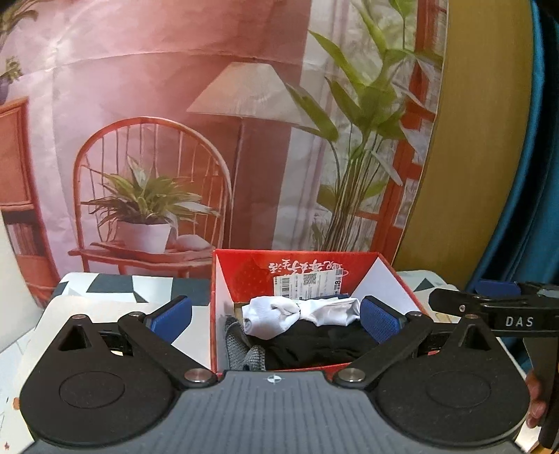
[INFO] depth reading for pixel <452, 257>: 642 mm
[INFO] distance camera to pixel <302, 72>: 464 mm
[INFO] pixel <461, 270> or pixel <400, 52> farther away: Pixel <461, 270>
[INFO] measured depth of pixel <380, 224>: 664 mm
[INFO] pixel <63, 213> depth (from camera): 499 mm
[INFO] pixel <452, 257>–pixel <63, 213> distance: 1095 mm
